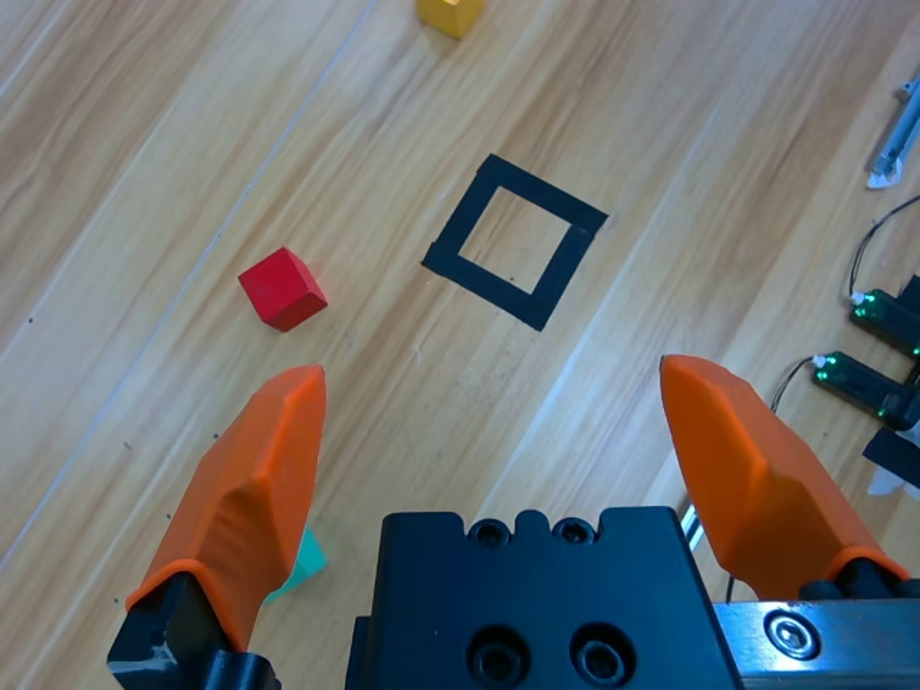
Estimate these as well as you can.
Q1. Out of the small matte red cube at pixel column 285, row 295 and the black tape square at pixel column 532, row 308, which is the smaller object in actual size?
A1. small matte red cube

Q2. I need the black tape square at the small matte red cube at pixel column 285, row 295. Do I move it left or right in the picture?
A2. left

